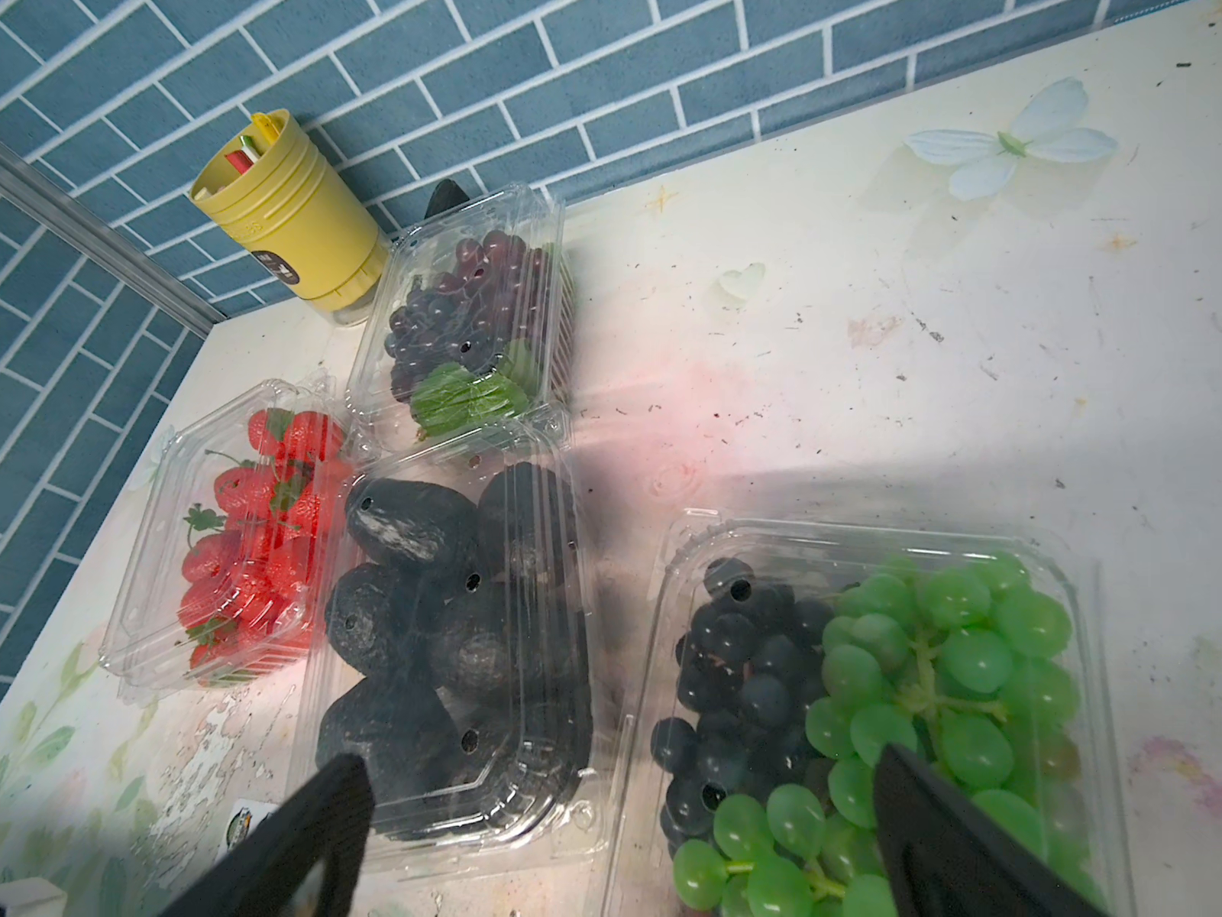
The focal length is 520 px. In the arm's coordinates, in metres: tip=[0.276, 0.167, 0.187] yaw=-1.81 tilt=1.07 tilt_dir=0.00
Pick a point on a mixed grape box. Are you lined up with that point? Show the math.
Mixed grape box: pixel (836, 641)
Going straight down, the gripper lands at: (733, 795)
Gap right in the image ≈ 0.043 m
Gap up in the image ≈ 0.046 m
Image right, in the arm's axes = (cos(yaw), sin(yaw)) = (cos(-1.81), sin(-1.81)) = (-0.237, -0.972)
Image up, in the arm's axes = (-sin(yaw), cos(yaw)) = (0.972, -0.237)
Move = gap right × image right + gap up × image up = 0.043 × (-0.237, -0.972) + 0.046 × (0.972, -0.237) = (0.035, -0.053) m
New position = tip + move = (0.276, 0.167) + (0.035, -0.053) = (0.311, 0.114) m
Length of the move = √(0.035² + (-0.053)²) = 0.064 m
Lined up (within 0.02 m)? 0.064 ≥ 0.02, so no
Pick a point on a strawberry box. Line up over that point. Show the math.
Strawberry box: pixel (225, 575)
Going straight down, the gripper lands at: (733, 795)
Gap right in the image ≈ -0.333 m
Gap up in the image ≈ 0.124 m
Image right, in the arm's axes = (cos(yaw), sin(yaw)) = (cos(-1.81), sin(-1.81)) = (-0.237, -0.972)
Image up, in the arm's axes = (-sin(yaw), cos(yaw)) = (0.972, -0.237)
Move = gap right × image right + gap up × image up = -0.333 × (-0.237, -0.972) + 0.124 × (0.972, -0.237) = (0.199, 0.294) m
New position = tip + move = (0.276, 0.167) + (0.199, 0.294) = (0.475, 0.461) m
Length of the move = √(0.199² + 0.294²) = 0.355 m
Lined up already (within 0.02 m)? 0.355 ≥ 0.02, so no
